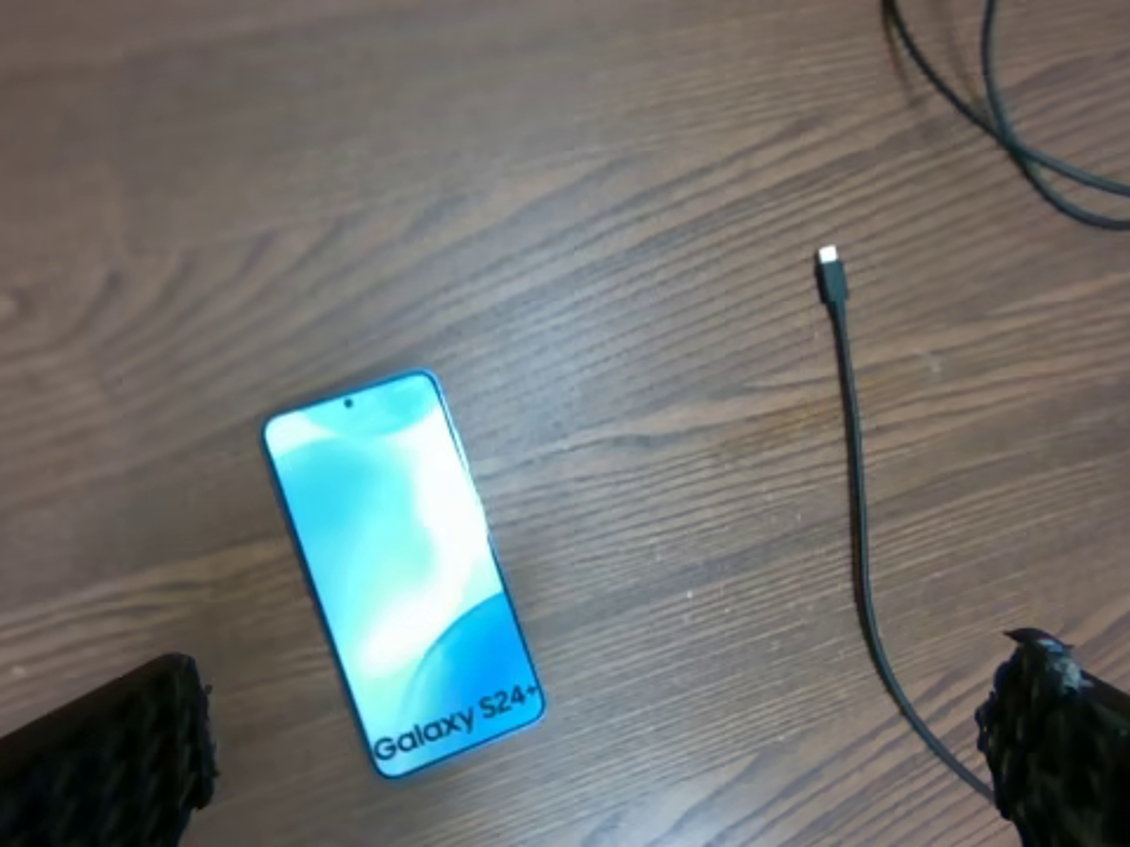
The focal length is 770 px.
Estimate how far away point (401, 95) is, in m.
0.34
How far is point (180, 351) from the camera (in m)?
0.32
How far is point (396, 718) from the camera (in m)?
0.31
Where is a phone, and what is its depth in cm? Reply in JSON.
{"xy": [363, 448], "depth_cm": 31.8}
